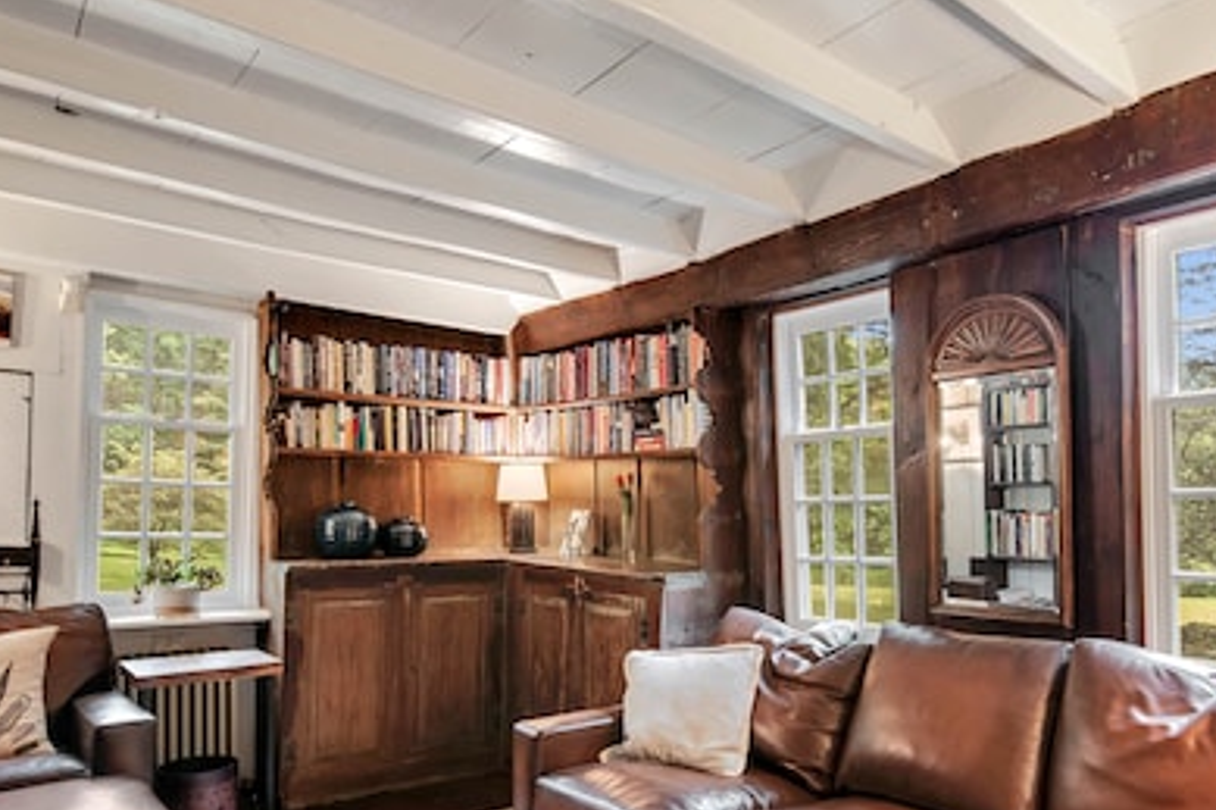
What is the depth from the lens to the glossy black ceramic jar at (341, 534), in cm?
430.5
